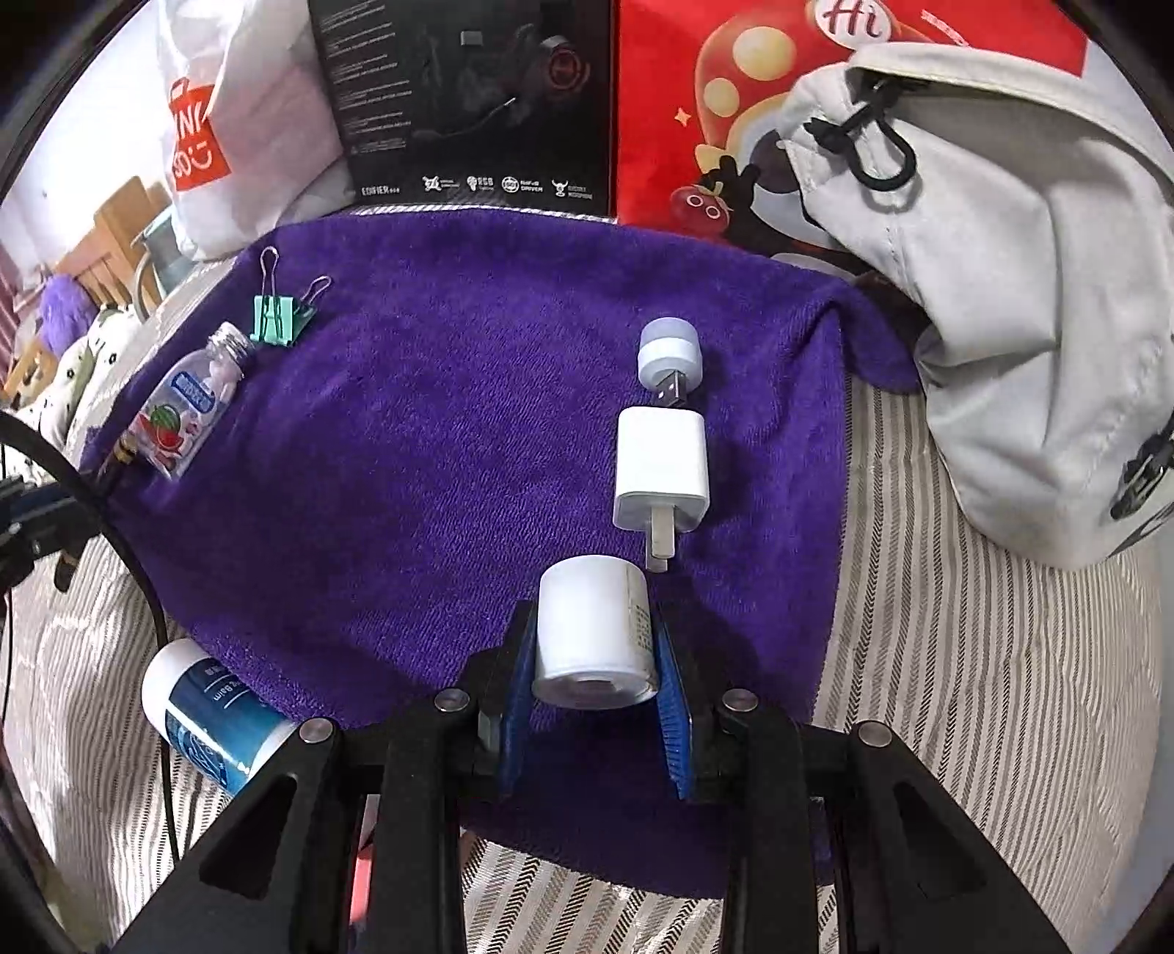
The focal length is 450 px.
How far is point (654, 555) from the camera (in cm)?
11.8
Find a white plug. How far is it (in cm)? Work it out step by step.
Pixel: (662, 465)
Endpoints: (617, 445), (705, 445)
Size in the image = 705 − 617 = 88 px
Actual size ≈ 2.5 cm
Depth = focal length × actual size ÷ size in the image = 450 × 2.5 ÷ 88 = 12.8 cm
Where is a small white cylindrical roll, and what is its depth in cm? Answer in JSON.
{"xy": [596, 660], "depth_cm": 9.2}
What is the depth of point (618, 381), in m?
0.166
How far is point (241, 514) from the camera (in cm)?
14.4
